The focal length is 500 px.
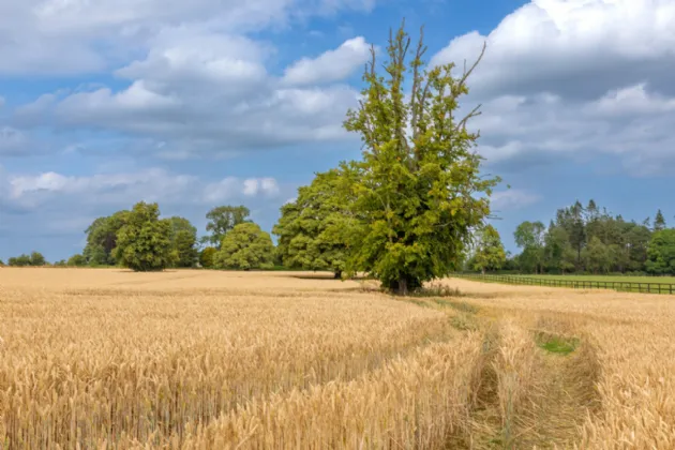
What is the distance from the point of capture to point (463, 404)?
6625 mm

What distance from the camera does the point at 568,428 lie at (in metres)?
7.12

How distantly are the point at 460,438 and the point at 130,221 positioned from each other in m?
80.2

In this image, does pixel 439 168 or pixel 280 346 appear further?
pixel 439 168

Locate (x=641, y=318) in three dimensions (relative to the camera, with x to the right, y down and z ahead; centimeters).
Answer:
(1011, 312, 1655)

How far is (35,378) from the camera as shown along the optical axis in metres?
5.41

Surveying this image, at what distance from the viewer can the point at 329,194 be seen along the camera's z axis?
224 ft

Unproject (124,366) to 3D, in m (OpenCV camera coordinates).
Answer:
(-2.59, 1.73, 6.07)

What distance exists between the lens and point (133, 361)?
621cm

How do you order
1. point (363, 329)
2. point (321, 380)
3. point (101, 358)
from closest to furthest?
point (101, 358), point (321, 380), point (363, 329)

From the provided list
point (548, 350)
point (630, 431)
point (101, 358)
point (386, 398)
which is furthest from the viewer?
point (548, 350)

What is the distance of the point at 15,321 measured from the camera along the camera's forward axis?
38.2 ft

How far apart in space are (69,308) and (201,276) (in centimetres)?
5332

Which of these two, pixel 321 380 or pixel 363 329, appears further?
pixel 363 329

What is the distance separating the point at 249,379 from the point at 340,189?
28.0m

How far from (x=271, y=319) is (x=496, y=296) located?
25979 millimetres

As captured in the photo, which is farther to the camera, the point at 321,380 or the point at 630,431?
the point at 321,380

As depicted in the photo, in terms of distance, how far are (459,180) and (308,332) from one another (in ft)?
79.7

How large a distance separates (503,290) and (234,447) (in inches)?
1674

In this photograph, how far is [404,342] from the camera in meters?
10.0

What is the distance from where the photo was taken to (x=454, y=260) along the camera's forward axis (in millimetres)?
32781

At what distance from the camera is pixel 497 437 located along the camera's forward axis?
640 cm

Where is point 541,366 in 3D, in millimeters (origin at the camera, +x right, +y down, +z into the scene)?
(4313, 3000, 10508)
